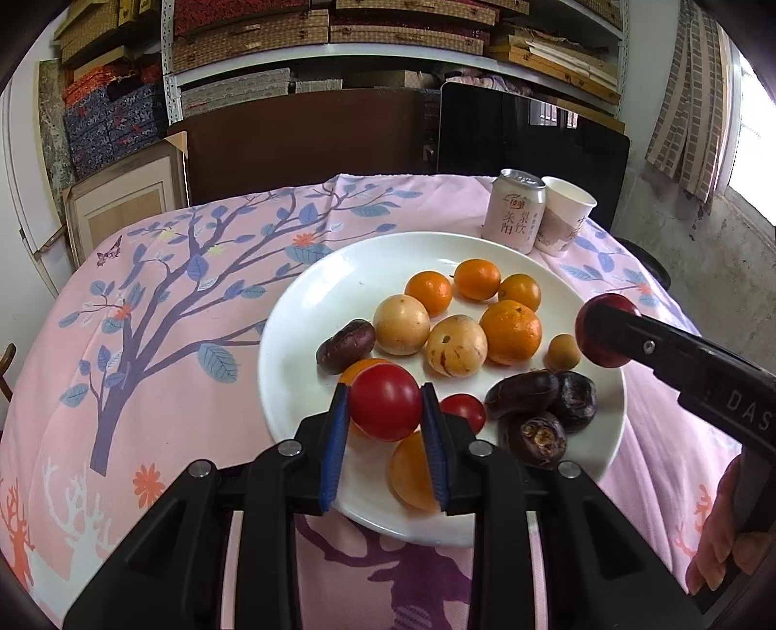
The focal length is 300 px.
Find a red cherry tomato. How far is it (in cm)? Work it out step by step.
Pixel: (385, 399)
Endpoints: (349, 402), (421, 402)
Apparent size = 421 − 349 = 72 px
True size ≈ 2.7 cm
Depth = focal length × true size ÷ apparent size = 300 × 2.7 ÷ 72 = 11.2 cm
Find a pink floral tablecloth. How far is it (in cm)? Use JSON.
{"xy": [169, 315], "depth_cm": 22.9}
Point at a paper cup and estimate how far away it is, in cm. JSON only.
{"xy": [565, 215], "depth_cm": 27.9}
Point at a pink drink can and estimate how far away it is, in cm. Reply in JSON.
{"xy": [513, 210], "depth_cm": 28.1}
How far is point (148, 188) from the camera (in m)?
0.72
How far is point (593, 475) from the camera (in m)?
0.12
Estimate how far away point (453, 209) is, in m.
0.39
